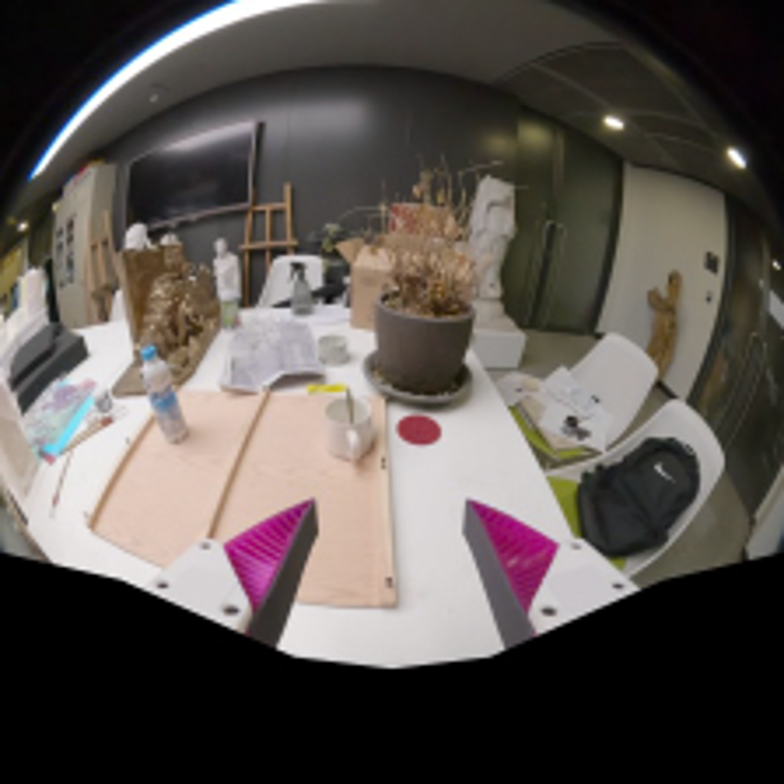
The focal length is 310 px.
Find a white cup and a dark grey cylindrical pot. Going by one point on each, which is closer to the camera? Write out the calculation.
White cup: at (348, 439), depth: about 50.6 cm
Dark grey cylindrical pot: at (418, 355), depth: about 63.0 cm
Depths: 50.6 < 63.0
Closer: white cup
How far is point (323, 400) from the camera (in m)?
0.676
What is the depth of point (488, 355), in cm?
233.8
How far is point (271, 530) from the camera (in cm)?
11.5
